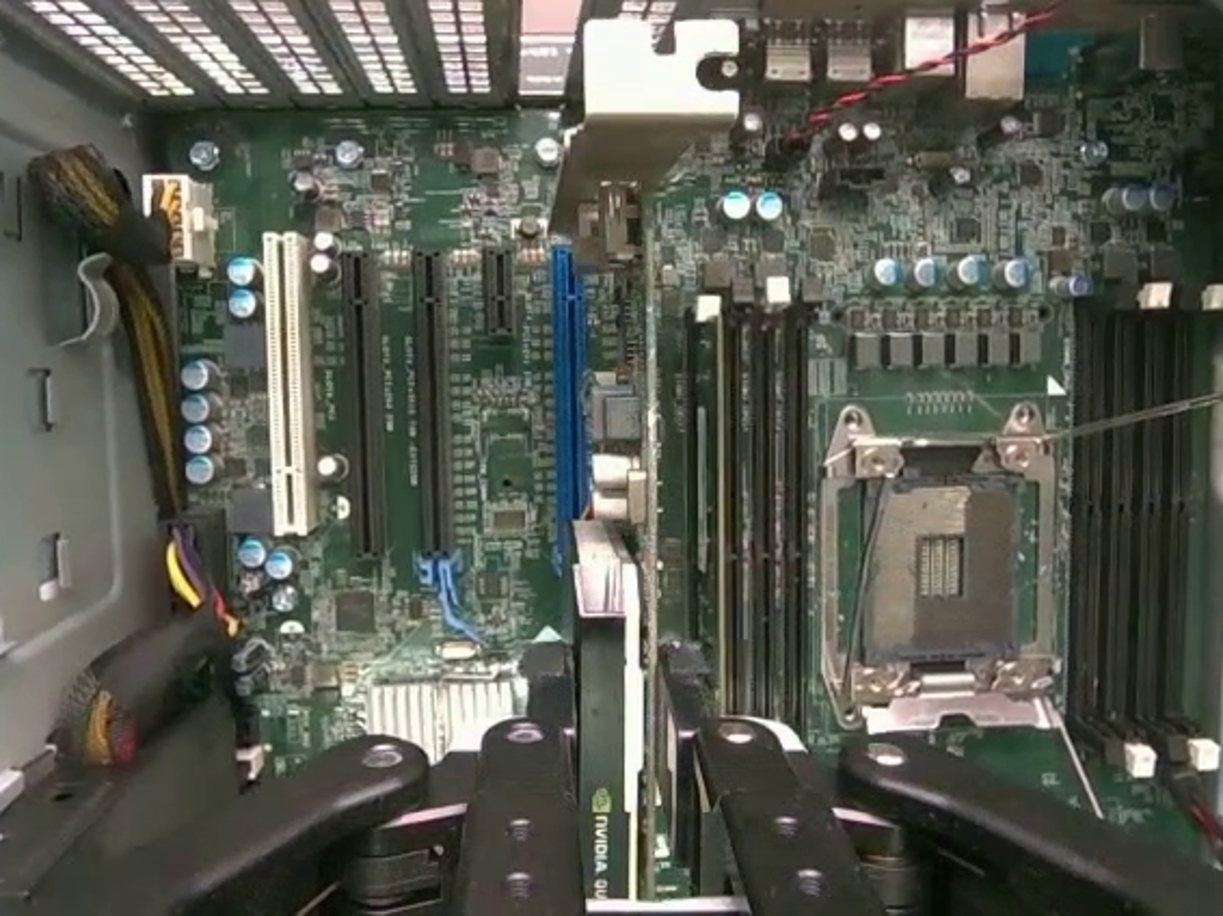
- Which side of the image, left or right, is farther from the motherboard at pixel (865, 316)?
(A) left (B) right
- (A) left
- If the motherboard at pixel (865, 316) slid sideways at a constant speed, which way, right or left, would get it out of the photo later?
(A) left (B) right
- (A) left
